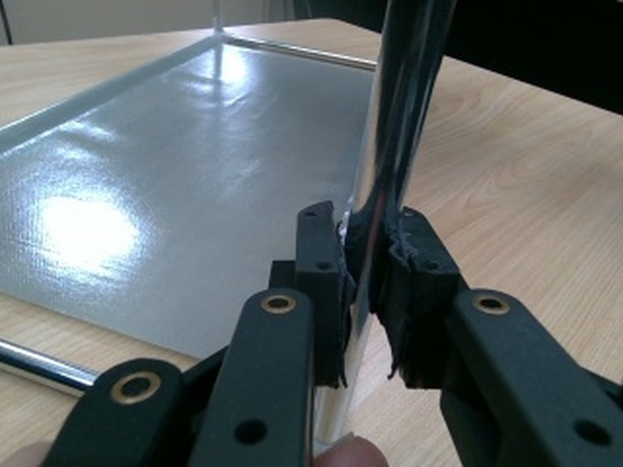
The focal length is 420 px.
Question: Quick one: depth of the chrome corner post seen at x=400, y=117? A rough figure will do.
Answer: 3 inches

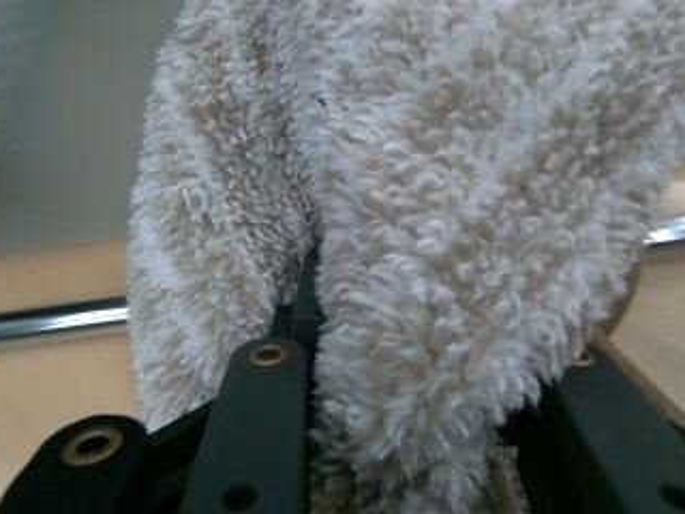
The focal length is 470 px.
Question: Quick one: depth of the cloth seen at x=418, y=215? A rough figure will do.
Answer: 3 inches

